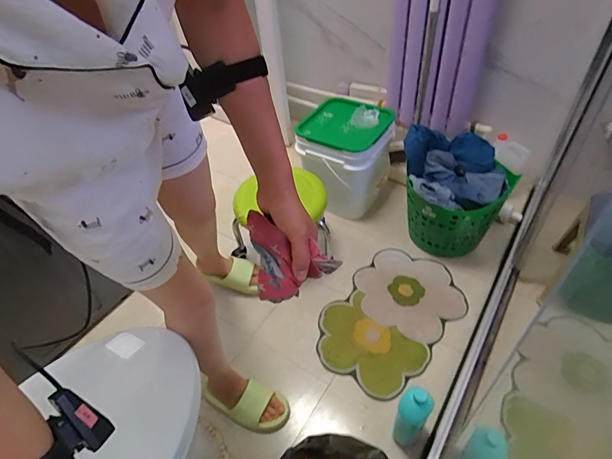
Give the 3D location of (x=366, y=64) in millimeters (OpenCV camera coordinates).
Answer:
(240, -654, 1532)

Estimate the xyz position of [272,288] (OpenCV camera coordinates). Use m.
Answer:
(-0.044, 0.077, 0.503)

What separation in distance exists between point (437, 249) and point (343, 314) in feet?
1.25

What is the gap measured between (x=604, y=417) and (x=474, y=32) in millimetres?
1166

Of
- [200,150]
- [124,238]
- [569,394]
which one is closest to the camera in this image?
[124,238]

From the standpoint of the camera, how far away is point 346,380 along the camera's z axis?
3.676 ft

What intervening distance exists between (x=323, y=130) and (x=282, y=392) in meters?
0.89

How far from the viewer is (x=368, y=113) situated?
1.38 meters

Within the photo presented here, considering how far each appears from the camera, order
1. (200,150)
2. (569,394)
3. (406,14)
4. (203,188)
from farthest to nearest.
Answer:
(406,14)
(569,394)
(203,188)
(200,150)

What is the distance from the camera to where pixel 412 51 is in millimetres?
1357

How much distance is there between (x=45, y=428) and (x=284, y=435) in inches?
32.88

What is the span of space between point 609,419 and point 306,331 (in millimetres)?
851

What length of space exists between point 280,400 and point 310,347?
0.19 meters

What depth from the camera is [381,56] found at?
4.818 feet

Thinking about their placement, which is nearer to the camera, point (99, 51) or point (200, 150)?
point (99, 51)

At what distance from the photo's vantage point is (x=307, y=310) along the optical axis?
127.8cm

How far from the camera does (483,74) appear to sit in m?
1.28

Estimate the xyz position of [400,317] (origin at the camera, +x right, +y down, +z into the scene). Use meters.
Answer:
(0.299, 0.278, 1.223)

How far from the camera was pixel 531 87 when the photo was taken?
3.962 feet

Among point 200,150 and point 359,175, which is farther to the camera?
point 359,175

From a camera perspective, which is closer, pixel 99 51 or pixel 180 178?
pixel 99 51

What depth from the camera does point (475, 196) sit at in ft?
3.82

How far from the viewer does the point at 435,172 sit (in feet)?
4.17
